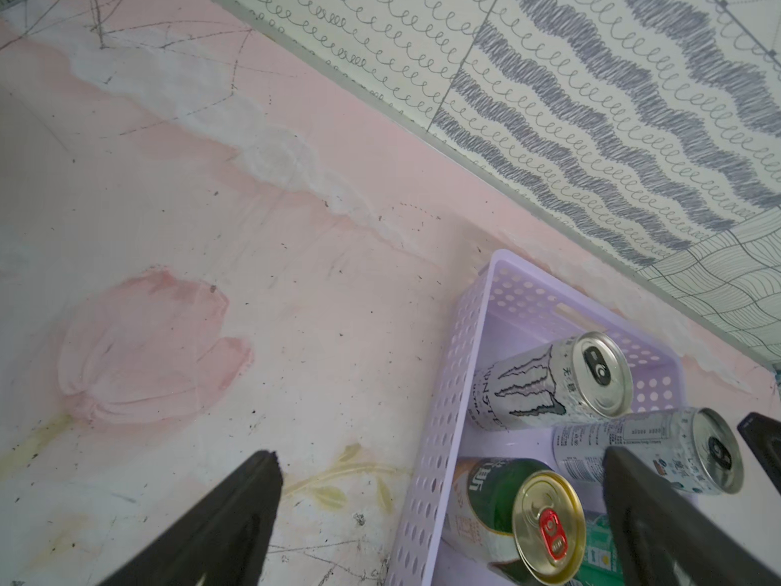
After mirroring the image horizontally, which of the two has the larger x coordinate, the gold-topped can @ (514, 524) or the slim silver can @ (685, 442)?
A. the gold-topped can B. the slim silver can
A. the gold-topped can
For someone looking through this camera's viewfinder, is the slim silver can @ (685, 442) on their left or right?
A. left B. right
B. right
